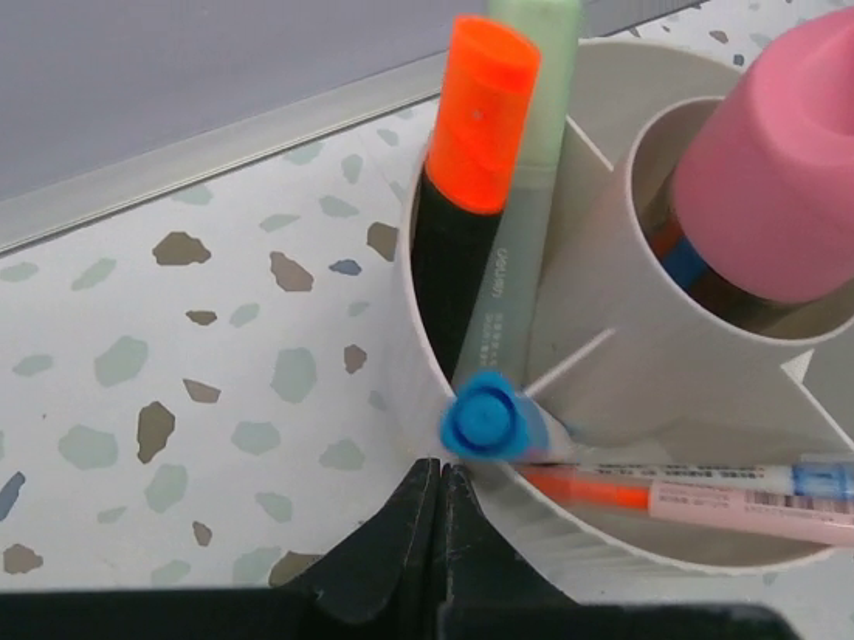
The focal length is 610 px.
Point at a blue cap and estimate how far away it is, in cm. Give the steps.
Pixel: (490, 422)
Edges: (456, 397), (522, 453)
Size in the image = √((522 − 456)² + (453 − 397)²) = 87 px
Physical size ≈ 1.8 cm
Distance = focal length × physical size / size in the image = 610 × 1.8 / 87 = 12.6 cm
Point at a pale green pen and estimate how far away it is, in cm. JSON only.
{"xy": [498, 333], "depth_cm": 15.2}
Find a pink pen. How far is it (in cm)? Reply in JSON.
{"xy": [825, 163], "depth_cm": 10.1}
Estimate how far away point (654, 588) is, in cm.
22.1
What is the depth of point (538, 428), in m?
0.138
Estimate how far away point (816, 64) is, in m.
0.103
